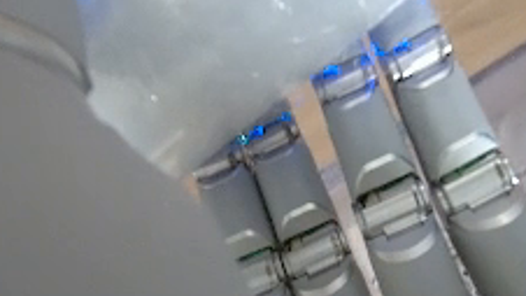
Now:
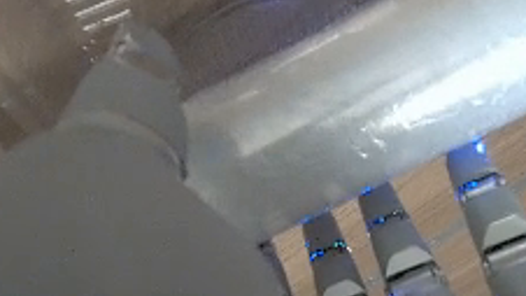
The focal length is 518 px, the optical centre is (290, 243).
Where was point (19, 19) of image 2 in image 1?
out of view
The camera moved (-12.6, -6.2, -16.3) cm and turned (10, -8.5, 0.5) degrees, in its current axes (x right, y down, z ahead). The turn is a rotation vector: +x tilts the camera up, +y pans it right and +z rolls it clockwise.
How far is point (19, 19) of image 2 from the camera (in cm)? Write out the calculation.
Same point in image 1: out of view, so can't triangulate
Depth by eye ≈ 15.5 cm
